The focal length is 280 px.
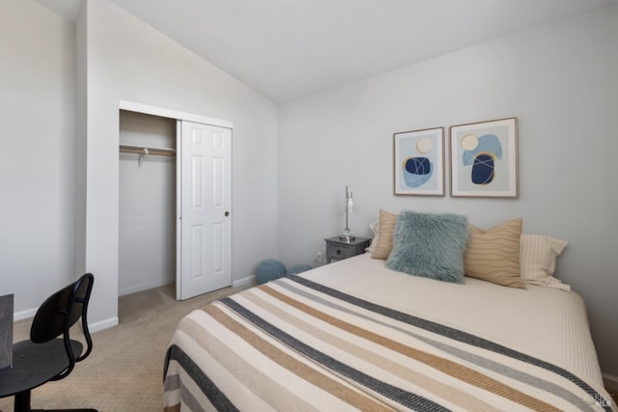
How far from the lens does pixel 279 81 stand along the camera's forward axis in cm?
340

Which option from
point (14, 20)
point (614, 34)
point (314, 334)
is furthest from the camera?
point (14, 20)

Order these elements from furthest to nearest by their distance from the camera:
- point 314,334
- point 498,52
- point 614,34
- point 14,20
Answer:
point 14,20
point 498,52
point 614,34
point 314,334

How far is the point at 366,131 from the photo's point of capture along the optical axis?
3.00 metres

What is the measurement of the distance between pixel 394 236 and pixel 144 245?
9.71ft

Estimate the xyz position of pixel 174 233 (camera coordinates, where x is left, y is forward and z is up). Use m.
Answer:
(1.77, 3.62, -0.37)

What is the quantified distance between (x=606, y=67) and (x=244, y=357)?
9.03 feet

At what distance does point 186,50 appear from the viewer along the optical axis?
3.06 meters

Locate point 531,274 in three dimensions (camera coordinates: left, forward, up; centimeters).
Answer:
(-151, 187, -47)

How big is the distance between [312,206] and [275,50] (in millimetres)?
1807

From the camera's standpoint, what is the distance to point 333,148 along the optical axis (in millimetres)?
3318

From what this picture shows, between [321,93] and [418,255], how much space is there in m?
2.35

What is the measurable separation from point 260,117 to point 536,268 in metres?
3.37

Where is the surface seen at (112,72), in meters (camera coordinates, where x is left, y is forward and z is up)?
(1.81, 2.54, 1.23)

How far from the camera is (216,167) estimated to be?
3367 mm

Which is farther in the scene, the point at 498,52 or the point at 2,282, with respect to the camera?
the point at 2,282

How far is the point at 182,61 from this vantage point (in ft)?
9.95

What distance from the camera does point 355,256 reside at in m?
2.65

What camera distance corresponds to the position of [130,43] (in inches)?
105

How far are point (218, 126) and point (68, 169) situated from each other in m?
1.59

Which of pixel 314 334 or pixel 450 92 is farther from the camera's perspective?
pixel 450 92

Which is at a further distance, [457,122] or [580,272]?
[457,122]

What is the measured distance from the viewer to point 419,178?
103 inches
